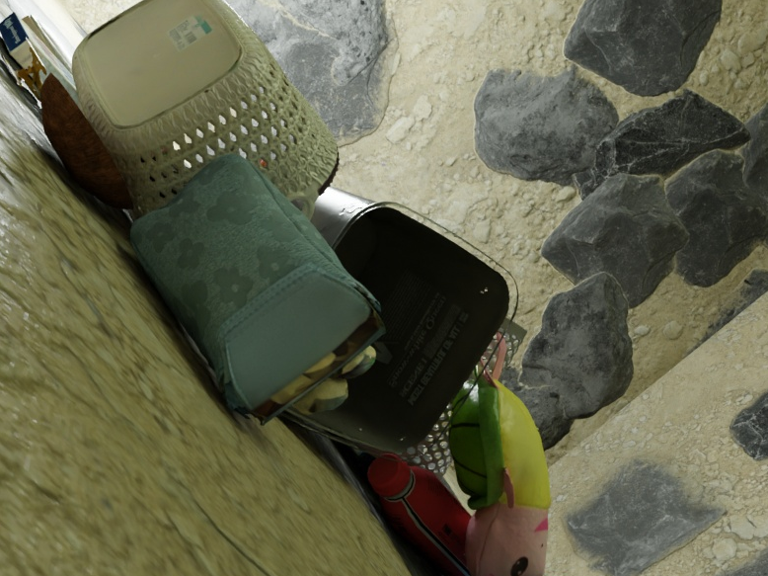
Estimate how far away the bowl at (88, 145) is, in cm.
66.9
